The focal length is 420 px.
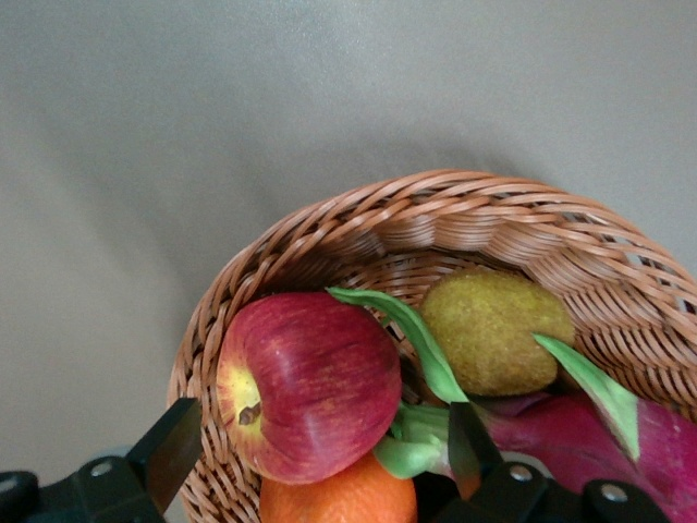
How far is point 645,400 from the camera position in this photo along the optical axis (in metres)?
0.165

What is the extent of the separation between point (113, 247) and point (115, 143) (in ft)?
0.189

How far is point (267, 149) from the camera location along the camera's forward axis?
0.222 meters

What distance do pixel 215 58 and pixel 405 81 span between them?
9.8 centimetres

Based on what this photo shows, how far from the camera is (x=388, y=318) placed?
0.612 ft

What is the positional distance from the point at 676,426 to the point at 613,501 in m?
0.094

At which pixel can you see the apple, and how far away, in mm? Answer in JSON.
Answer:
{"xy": [309, 387], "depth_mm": 138}

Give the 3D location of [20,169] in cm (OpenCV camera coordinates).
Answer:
(-18.5, -5.4, 23.3)

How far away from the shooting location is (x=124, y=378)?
25.2cm

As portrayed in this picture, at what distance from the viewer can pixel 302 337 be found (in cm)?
14.3

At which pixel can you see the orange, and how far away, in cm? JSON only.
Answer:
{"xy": [339, 491], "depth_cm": 16.9}

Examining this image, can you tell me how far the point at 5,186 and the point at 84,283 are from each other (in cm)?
6.8

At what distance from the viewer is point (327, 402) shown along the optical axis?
5.48 inches

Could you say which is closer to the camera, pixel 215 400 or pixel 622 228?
pixel 622 228

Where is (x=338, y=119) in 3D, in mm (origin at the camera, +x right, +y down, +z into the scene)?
(-7, -75, 216)

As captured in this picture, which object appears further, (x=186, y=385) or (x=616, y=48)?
(x=616, y=48)

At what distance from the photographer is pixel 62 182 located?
0.763ft

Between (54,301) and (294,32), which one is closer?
(294,32)

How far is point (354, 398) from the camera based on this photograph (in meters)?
0.143
